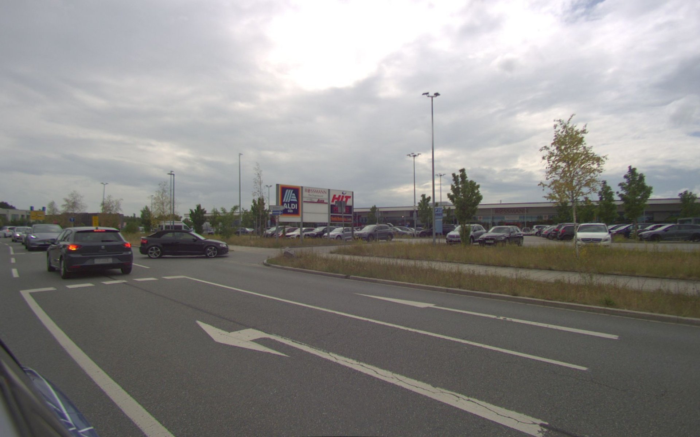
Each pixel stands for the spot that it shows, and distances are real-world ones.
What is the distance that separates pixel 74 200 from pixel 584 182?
79.2 m

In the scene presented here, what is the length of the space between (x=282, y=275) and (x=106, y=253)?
508 cm

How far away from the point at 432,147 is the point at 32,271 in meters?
22.2

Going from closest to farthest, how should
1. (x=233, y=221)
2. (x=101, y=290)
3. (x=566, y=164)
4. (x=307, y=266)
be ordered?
(x=101, y=290) → (x=307, y=266) → (x=566, y=164) → (x=233, y=221)

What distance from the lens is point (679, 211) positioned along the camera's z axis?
66229 mm

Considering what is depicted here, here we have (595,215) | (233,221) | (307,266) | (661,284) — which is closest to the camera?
(661,284)

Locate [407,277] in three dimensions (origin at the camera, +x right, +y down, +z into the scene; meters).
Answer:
(1.77, 1.66, 10.26)

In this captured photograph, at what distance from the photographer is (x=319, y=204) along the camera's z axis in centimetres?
2996

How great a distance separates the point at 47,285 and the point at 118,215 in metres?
57.9

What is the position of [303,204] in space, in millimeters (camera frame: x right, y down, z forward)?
(-3235, -1011, 28961)

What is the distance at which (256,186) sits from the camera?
101 feet

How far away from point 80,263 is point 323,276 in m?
6.82

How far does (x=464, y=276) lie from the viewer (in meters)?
11.1

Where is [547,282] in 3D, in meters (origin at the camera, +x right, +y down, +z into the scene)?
(5.44, 1.69, 9.75)

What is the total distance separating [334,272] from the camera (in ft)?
39.7

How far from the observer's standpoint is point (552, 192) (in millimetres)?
13936

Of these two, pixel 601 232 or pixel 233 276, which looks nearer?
pixel 233 276

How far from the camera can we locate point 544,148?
14505mm

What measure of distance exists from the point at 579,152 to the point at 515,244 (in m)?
7.43

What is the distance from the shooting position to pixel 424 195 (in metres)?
50.4

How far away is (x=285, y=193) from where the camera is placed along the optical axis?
27.7 meters

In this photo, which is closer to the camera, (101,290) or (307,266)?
(101,290)
